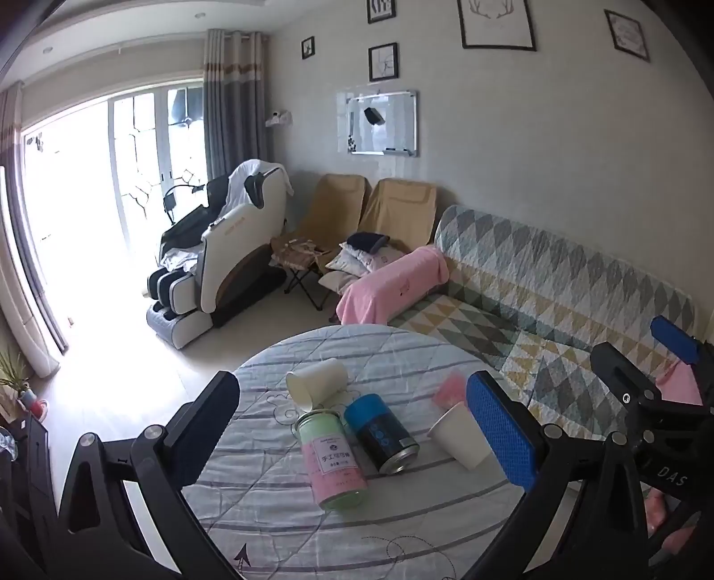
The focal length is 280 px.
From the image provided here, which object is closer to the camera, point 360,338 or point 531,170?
point 360,338

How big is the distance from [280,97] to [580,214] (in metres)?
2.647

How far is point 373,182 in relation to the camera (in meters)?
1.854

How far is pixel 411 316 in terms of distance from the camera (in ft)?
4.035

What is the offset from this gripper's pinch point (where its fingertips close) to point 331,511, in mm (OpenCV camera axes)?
(-24, 246, 142)

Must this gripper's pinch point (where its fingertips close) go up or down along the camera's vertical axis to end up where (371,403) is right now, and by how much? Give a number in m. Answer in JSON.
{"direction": "down", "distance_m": 0.122}

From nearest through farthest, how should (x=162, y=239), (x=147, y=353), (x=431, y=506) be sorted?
(x=431, y=506) < (x=147, y=353) < (x=162, y=239)

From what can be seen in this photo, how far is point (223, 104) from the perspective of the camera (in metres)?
1.905

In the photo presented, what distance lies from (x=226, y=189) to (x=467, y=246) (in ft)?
6.398

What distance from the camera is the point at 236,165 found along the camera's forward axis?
90.30 inches

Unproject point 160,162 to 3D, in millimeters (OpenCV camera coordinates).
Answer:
(-1807, -1250, 1934)

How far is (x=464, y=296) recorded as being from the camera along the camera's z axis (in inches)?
53.07

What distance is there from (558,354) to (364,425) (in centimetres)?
108.1

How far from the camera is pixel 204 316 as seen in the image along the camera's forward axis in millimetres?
1669

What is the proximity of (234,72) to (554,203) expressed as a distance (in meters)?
2.844

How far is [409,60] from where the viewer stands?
4.021 feet

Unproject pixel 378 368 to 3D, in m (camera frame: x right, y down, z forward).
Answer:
(0.053, 0.142, 0.509)

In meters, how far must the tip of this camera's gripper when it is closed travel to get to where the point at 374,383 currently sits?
0.370

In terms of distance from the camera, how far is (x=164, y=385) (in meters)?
1.310

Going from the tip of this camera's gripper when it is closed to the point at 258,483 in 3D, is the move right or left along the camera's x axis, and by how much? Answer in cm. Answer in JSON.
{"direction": "left", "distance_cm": 12.9}

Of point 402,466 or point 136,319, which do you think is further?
point 136,319

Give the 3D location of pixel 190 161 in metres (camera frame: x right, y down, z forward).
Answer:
(-1.590, -1.310, 2.169)

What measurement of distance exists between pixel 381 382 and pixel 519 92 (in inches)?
59.65

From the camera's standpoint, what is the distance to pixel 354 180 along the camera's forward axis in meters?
1.929

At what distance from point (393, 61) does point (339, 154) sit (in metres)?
0.866

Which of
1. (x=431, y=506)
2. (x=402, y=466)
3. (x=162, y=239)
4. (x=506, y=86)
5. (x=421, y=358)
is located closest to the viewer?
(x=431, y=506)

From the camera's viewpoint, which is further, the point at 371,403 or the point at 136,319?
the point at 136,319
